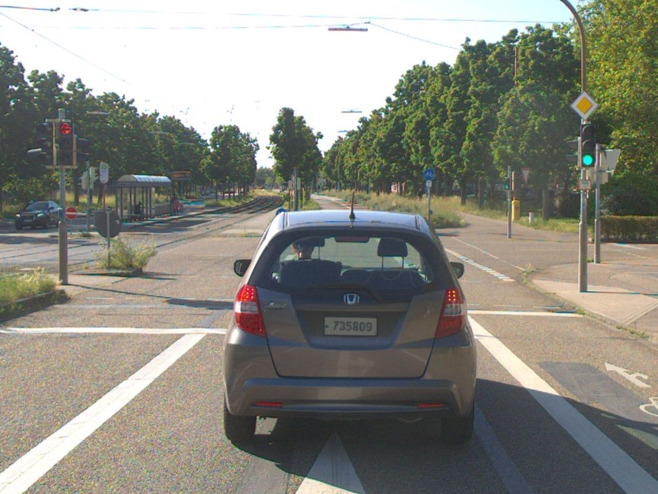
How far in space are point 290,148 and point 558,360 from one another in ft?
154

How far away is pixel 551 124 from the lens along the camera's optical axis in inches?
2027

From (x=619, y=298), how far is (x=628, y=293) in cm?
89

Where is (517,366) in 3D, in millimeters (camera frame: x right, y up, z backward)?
(1914, -1152, -9708)

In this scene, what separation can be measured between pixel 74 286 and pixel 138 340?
25.5 feet

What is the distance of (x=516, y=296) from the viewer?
18.0 meters

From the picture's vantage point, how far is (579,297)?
17.7 m

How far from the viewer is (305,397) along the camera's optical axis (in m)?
5.93

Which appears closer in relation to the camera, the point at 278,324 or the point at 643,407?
the point at 278,324

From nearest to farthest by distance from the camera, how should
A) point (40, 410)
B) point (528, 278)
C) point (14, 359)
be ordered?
point (40, 410) → point (14, 359) → point (528, 278)

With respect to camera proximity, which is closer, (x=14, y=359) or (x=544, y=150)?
(x=14, y=359)

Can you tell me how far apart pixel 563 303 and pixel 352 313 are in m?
11.6

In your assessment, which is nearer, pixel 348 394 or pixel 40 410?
pixel 348 394

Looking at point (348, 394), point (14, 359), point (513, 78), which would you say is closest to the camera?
point (348, 394)

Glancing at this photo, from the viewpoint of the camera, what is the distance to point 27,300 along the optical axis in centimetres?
1474

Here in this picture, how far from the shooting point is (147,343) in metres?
11.2

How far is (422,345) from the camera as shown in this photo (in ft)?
19.5

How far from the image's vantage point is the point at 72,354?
34.0 ft

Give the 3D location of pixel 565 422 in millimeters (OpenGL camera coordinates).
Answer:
(1762, -1246, -7112)

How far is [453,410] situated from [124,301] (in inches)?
434

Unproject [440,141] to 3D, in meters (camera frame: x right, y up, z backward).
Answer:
(8.98, 8.02, -76.50)

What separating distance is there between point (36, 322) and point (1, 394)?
5183mm

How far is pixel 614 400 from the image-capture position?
26.2 ft
